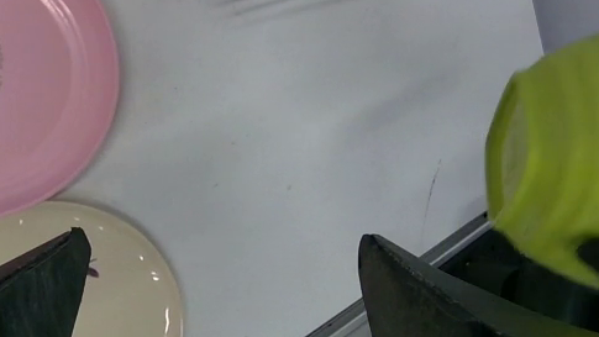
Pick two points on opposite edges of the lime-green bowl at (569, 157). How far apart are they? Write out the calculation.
Actual size ≈ 9.3 cm
Opposite edges: (560, 48), (560, 274)
Size in pixels = 274 - 48 = 226 px
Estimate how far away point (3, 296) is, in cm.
9.8
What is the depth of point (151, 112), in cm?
37.7
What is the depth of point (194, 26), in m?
0.390
